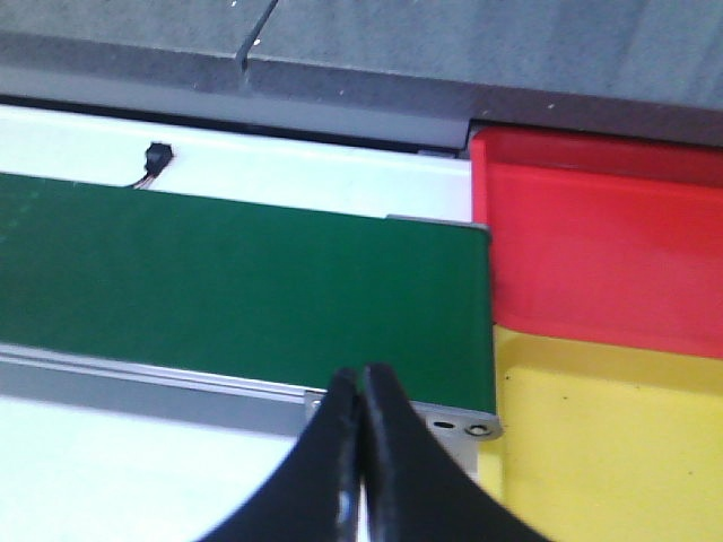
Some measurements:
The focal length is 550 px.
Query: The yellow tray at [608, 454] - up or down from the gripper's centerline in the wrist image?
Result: down
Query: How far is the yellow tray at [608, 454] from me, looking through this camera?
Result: 37.3 centimetres
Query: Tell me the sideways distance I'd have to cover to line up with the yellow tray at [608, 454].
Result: right: 16.2 centimetres
